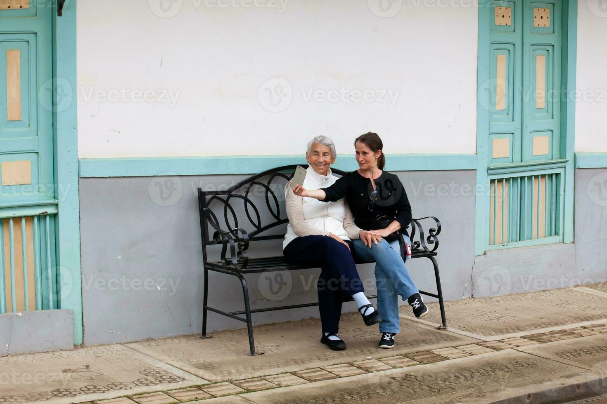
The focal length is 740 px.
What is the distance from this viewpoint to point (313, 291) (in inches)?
246

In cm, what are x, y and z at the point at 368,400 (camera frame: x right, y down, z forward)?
(38, 116, 433)

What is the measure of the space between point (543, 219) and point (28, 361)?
5.19m

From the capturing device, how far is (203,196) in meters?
5.58

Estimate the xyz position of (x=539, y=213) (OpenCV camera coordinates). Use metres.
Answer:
(2.44, 0.12, 7.64)

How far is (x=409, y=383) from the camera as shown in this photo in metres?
4.63

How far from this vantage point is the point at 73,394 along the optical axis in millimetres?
4305

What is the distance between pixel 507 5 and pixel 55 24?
14.3ft

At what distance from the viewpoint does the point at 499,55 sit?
7234mm

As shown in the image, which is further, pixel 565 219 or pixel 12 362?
pixel 565 219

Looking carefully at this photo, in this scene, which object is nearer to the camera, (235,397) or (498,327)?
(235,397)

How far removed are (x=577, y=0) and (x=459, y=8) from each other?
1.56 metres

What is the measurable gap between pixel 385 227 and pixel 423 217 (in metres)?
1.09

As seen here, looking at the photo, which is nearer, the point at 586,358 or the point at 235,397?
the point at 235,397

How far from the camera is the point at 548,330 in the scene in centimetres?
597

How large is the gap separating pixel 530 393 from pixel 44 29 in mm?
3972

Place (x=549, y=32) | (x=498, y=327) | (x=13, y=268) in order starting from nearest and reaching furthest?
(x=13, y=268) < (x=498, y=327) < (x=549, y=32)

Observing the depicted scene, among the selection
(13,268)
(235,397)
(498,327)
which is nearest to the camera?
(235,397)

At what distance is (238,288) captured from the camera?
5.90 m

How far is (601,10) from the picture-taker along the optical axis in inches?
305

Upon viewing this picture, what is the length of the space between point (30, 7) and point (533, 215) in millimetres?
5144

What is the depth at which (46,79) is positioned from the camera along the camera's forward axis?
5.11m

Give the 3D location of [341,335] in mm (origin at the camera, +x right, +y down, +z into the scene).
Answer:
(293, 1038, 5762)
